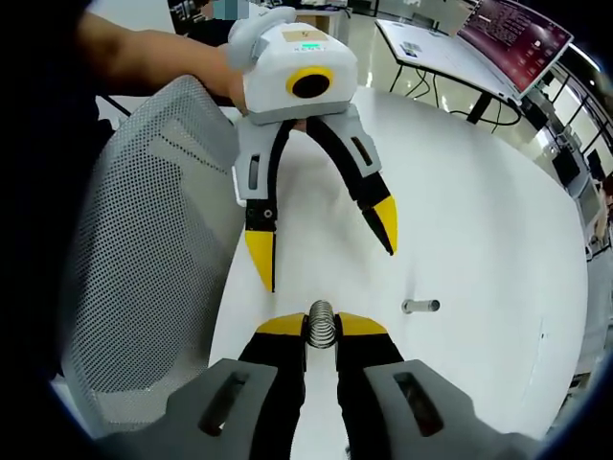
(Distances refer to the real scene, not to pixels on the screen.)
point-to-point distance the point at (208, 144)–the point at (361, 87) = 0.347 m.
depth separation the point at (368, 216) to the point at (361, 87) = 0.197 m.
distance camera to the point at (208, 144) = 0.198 m.
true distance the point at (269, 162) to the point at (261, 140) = 0.018 m.
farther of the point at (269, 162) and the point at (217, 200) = The point at (217, 200).
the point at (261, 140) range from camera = 0.136 m.
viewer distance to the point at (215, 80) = 0.150 m.
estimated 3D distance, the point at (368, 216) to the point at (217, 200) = 0.185 m.
